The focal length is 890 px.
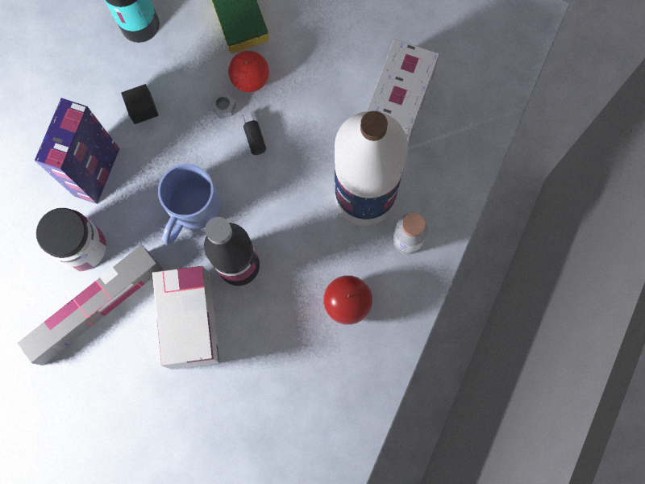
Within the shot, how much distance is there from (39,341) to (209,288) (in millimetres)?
239

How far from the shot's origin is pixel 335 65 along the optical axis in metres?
1.331

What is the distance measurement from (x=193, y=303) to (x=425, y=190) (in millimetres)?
374

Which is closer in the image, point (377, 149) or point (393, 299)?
point (377, 149)

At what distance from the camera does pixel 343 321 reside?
3.958 ft

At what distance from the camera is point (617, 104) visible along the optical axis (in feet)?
4.923

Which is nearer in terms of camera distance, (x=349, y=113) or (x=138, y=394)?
(x=138, y=394)

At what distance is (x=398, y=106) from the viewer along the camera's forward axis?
48.64 inches

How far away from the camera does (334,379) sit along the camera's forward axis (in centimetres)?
123.4

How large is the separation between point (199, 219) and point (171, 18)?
33.7 cm

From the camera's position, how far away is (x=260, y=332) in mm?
1249

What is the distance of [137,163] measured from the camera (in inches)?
51.33

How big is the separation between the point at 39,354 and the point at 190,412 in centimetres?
21.9

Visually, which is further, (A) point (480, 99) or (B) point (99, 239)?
(A) point (480, 99)

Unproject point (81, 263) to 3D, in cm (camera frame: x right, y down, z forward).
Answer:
(-33.3, 2.9, 122.1)

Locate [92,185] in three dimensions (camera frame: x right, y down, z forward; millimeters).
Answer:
(-324, -80, 1246)

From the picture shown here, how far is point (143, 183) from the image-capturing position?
51.07 inches

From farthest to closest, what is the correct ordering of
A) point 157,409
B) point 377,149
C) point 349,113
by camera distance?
1. point 349,113
2. point 157,409
3. point 377,149

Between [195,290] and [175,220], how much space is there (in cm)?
10.4

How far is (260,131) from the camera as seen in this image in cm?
129.0

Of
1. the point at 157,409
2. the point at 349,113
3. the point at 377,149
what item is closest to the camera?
the point at 377,149

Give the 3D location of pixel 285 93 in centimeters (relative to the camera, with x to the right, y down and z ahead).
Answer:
(-5.5, -22.2, 132.3)

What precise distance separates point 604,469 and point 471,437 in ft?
1.982
